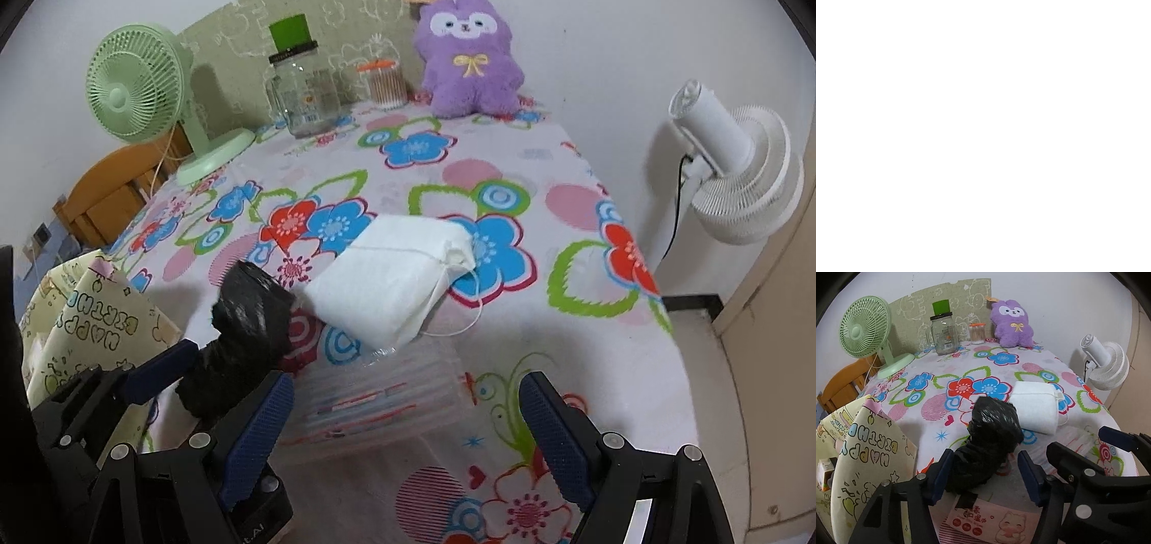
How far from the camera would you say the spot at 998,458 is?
0.113 m
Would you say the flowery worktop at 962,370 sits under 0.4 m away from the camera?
yes
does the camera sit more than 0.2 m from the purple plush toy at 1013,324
yes
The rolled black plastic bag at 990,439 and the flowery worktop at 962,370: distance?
0.216 m
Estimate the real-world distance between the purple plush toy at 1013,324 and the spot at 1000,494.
0.438 m
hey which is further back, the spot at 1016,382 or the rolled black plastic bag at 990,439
the spot at 1016,382
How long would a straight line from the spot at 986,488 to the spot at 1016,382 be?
0.162 m
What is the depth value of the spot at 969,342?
0.442 m
